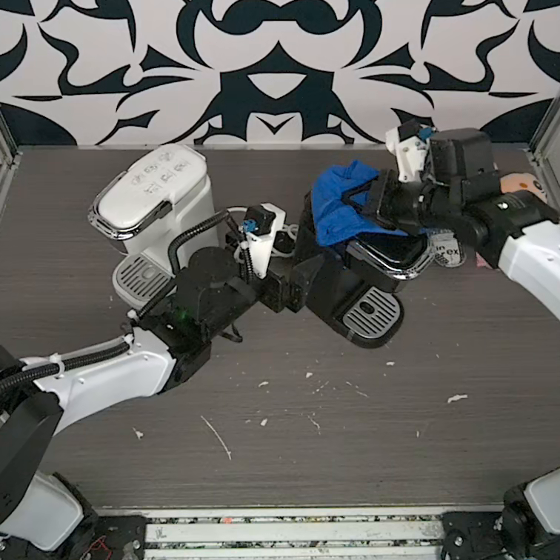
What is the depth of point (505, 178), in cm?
106.9
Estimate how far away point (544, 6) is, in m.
1.008
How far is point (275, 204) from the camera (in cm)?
72.7
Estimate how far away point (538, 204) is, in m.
0.596
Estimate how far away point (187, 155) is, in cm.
90.3
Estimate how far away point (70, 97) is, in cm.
115.8
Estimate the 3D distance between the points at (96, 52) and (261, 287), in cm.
61.3
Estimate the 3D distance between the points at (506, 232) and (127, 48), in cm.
78.0
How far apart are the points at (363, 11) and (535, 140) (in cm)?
52.7
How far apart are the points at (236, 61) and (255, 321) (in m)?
0.503
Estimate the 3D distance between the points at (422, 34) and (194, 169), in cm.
52.2
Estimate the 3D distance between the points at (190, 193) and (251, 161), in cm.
40.4
